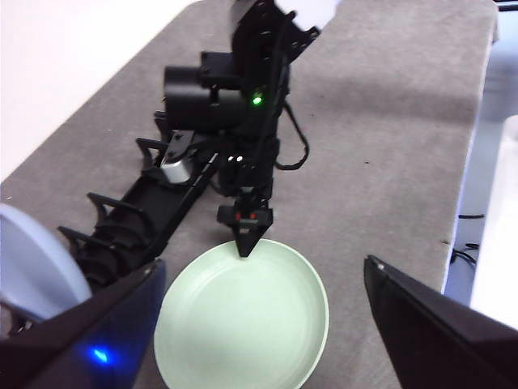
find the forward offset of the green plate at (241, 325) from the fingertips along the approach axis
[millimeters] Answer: 234 millimeters
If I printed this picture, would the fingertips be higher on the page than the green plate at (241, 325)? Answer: yes
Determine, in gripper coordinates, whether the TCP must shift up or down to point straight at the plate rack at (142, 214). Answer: down
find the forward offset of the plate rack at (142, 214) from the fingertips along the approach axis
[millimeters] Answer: 333 millimeters
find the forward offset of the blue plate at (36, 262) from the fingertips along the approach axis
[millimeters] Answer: 266 millimeters
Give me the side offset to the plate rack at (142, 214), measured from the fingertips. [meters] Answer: left 0.163 meters
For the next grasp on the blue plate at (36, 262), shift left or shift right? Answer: left
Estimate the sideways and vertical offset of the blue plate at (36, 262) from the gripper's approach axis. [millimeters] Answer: left 270 millimeters, down 156 millimeters
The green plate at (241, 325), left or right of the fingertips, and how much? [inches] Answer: left 1.1 inches
